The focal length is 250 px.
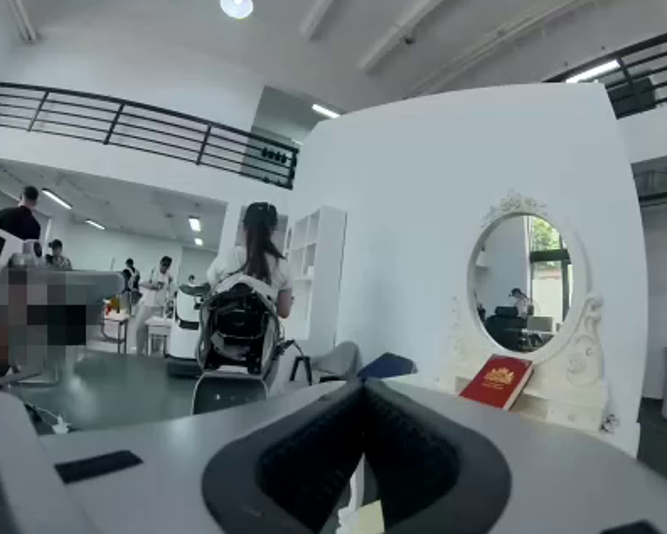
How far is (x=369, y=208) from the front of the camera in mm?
1974

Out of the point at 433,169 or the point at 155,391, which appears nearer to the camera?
the point at 433,169

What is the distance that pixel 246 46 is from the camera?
3863mm

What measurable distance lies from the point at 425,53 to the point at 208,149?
472.5 cm

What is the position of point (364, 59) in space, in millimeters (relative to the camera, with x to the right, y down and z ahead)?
(580, -4546, 4557)

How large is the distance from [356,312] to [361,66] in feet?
18.458

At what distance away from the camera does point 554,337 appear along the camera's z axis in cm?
69.4

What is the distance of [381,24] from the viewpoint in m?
3.718

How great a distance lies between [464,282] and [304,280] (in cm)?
151.8

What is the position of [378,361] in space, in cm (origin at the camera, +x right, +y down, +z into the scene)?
(27.5, 60.4, 155.4)

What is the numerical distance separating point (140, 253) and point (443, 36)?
25.821 feet

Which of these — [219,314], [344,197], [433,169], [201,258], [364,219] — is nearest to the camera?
[219,314]

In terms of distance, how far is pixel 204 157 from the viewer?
3.697m

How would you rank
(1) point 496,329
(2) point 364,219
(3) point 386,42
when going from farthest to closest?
(3) point 386,42, (2) point 364,219, (1) point 496,329

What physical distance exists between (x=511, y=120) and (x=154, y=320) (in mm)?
4561

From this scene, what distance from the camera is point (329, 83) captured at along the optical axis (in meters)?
4.653

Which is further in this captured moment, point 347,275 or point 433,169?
point 347,275

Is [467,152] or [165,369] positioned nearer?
[467,152]

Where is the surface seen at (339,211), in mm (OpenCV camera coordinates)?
(50, -510, 2294)

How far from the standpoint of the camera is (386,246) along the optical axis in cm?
170.8

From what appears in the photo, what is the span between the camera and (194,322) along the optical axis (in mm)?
2661

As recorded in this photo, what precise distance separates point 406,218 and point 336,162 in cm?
153.9

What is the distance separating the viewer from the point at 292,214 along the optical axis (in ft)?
12.679
